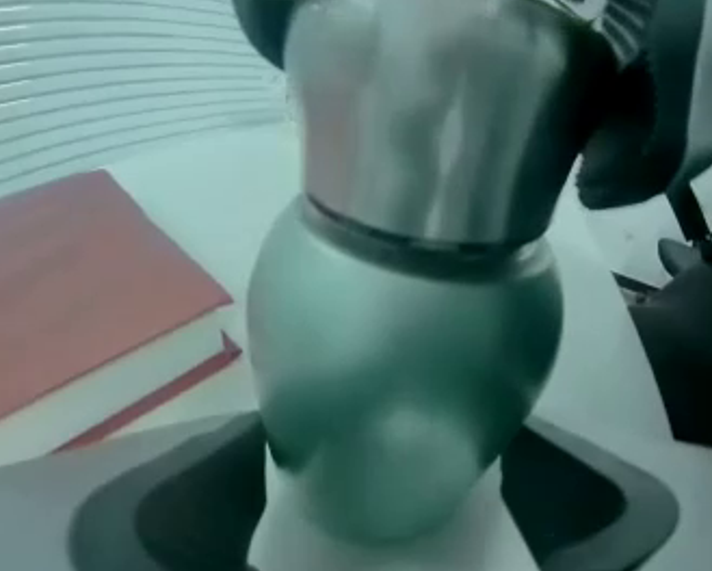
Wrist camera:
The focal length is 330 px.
Q: What is the distance between the camera and the travel cup seen at (x=412, y=355) in cm? Roughly is fine. Digits only.
A: 5
Q: Tell me the distance from the viewpoint to point (x=481, y=502). In cm, please. Roughly is fine. Digits only.
A: 11
Q: How far is point (x=314, y=463) located from the travel cup seen at (x=412, y=355) in cm? Roughly is fine. Digits only.
A: 4
Q: At what distance from the camera does point (x=390, y=236) appear in cm? Roughly is fine. Digits only.
A: 4
Q: Checking: how far is point (x=156, y=249) from my camera right now in cm? Roughly is fine. Digits only.
A: 16
